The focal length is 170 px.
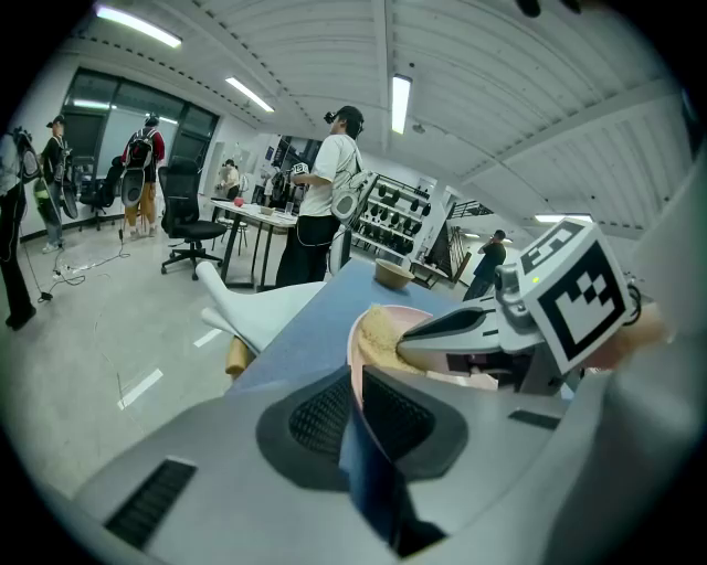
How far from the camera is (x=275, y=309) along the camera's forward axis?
0.323 meters

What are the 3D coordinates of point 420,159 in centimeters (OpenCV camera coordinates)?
(145.2, -266.1, 298.2)

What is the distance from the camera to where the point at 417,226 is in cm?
311.2

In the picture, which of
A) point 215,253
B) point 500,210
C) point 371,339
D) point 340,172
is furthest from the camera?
point 500,210

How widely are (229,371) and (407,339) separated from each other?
0.811ft

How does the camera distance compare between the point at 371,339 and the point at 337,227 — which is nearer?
the point at 371,339

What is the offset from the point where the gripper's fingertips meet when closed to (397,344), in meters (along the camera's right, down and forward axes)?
(0.040, 0.015, 0.061)

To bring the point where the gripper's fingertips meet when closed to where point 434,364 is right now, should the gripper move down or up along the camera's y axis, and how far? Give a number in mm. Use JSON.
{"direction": "down", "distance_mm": 23}

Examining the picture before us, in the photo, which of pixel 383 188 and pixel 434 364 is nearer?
pixel 434 364

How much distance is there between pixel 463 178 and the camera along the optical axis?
281.3 centimetres

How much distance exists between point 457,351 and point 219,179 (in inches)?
191.91

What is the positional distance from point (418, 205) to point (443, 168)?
1.194 m

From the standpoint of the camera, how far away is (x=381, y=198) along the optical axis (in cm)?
308.7

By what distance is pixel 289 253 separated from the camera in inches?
43.90

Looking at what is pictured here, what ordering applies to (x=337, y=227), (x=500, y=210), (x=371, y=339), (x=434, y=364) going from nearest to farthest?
(x=434, y=364) → (x=371, y=339) → (x=337, y=227) → (x=500, y=210)

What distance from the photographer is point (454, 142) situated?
1.973 m

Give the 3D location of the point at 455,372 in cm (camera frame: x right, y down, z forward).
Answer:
(8.8, 7.8, 11.9)

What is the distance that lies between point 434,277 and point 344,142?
9.194 feet

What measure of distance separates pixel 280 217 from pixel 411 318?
1.199m

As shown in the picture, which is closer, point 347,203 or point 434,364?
point 434,364

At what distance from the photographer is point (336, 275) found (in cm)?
36.9

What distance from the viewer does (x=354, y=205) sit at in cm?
99.5

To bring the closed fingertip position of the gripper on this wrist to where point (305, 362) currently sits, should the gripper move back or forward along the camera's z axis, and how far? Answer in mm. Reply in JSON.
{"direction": "forward", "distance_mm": 32}

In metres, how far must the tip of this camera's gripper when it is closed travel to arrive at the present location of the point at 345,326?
0.109

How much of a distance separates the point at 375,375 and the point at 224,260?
1.543m

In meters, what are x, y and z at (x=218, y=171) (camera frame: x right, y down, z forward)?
(-3.055, -2.509, 2.733)

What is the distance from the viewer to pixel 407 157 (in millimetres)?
3036
